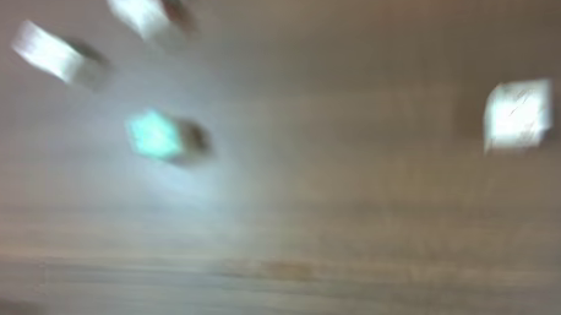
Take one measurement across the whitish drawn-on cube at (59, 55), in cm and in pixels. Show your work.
Real size ≈ 3.2 cm
Edges: (50, 72), (67, 42)
Size in the image = √((67 - 50)² + (72 - 42)²) = 34 px
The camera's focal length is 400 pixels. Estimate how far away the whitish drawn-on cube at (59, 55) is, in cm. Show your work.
Distance from the camera = focal length × real size / size in the image = 400 × 3.2 / 34 = 37.6 cm
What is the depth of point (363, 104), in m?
0.323
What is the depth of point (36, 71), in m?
0.416
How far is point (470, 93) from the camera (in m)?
0.301
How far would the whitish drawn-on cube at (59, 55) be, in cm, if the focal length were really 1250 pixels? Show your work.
Distance from the camera = focal length × real size / size in the image = 1250 × 3.2 / 34 = 117.6 cm
